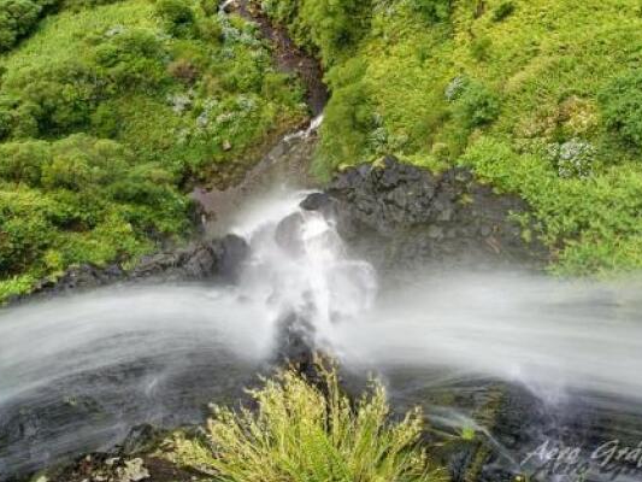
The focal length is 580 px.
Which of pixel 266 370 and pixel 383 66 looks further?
pixel 383 66

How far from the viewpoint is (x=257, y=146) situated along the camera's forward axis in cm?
1948

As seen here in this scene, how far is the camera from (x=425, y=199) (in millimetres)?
12794

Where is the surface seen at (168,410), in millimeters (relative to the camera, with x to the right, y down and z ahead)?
(-2495, 2761, 9412)

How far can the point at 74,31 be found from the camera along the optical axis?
77.6ft

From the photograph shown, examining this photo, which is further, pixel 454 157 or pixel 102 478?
pixel 454 157

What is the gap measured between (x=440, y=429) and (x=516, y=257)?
444cm

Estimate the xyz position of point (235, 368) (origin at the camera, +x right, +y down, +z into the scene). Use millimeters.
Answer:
(-1524, 2266, 10276)

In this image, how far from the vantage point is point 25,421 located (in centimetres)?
938

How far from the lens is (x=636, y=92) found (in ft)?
39.2

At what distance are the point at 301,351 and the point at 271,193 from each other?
8473mm

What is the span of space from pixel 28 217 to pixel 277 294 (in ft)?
22.9

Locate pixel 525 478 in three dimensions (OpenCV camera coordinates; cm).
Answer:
(258, 300, 722)

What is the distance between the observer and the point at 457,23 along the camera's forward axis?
1730 centimetres

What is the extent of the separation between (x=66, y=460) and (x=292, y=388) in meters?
4.26

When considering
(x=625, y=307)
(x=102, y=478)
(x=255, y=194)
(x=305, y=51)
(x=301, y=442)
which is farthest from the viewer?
(x=305, y=51)

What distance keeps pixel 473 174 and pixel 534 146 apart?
1.46m

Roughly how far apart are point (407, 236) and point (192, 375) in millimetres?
5328

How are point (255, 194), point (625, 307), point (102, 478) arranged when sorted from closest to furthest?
point (102, 478) → point (625, 307) → point (255, 194)

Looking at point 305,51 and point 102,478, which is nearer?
point 102,478

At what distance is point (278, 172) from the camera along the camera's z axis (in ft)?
61.0

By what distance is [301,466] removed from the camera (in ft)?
20.0

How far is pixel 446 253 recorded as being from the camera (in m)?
11.8
